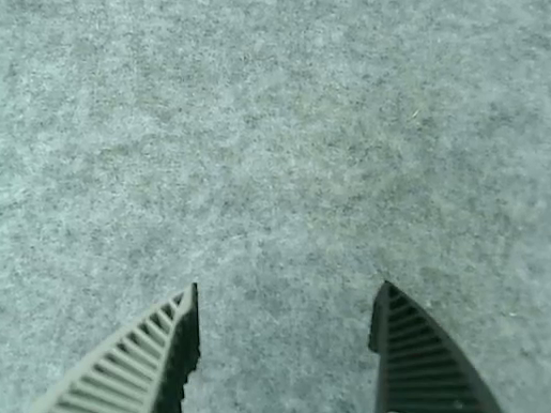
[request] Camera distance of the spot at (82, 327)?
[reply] 13.7 centimetres
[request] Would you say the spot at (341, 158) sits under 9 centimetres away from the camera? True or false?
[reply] False
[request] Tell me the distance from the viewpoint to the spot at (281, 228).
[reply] 14.9 centimetres
